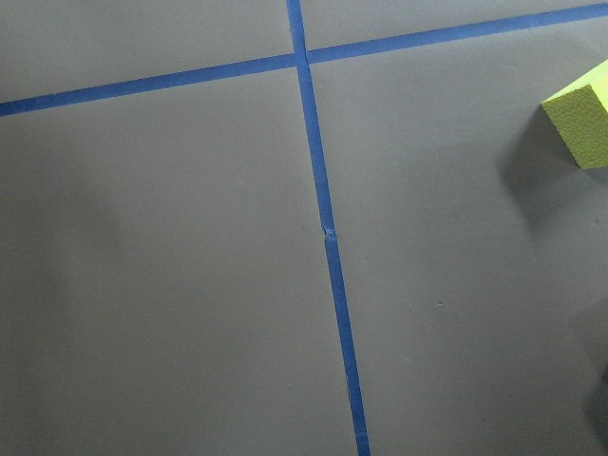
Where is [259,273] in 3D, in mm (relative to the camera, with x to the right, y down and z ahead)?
(-35, 33, 344)

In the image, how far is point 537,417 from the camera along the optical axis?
354 mm

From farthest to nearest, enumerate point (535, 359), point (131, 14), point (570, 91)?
point (535, 359) → point (131, 14) → point (570, 91)

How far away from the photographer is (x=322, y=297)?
1.134 feet

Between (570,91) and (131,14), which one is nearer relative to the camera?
(570,91)

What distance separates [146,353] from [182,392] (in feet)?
0.138

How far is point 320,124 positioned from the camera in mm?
336

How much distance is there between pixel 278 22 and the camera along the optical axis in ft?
1.080

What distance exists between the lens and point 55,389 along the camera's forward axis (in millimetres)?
350

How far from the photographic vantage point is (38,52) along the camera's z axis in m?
0.330

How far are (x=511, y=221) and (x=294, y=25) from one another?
0.223m

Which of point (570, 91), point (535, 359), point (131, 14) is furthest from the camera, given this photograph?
point (535, 359)

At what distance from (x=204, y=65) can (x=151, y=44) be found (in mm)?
42

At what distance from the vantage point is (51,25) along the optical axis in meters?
0.328

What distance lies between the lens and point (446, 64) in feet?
1.090

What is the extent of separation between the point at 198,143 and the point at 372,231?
0.491 feet

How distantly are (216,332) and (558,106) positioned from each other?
0.305 metres

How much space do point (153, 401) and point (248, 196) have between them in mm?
180

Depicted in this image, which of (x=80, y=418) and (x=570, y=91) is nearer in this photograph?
(x=570, y=91)

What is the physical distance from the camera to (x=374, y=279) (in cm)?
34.5

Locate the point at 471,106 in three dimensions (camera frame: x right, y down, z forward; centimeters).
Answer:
(12.7, -9.4, 33.5)

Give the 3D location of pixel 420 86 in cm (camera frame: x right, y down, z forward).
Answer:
(8.7, -10.8, 33.3)
